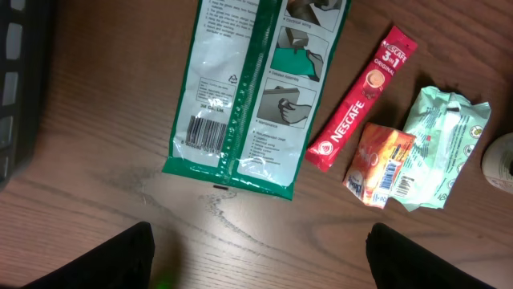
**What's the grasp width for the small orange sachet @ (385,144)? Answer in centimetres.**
4.4 cm.

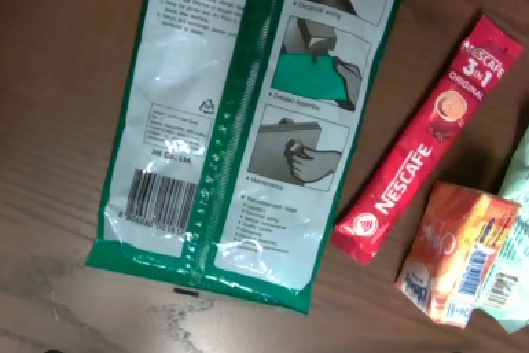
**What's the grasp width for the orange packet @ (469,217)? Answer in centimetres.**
4.6 cm.

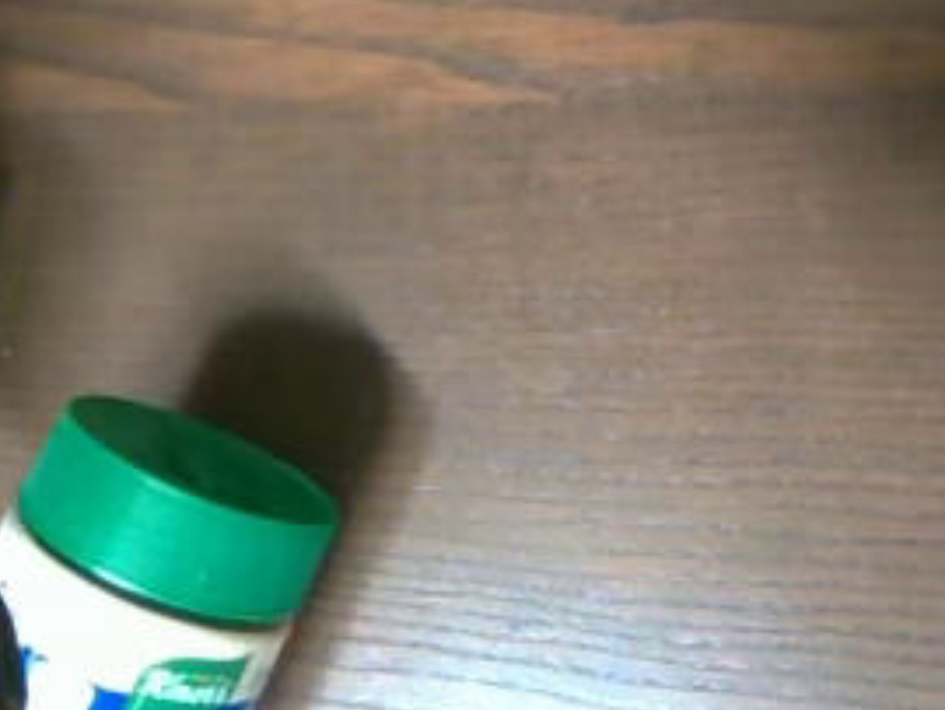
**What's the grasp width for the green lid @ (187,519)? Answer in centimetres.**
6.3 cm.

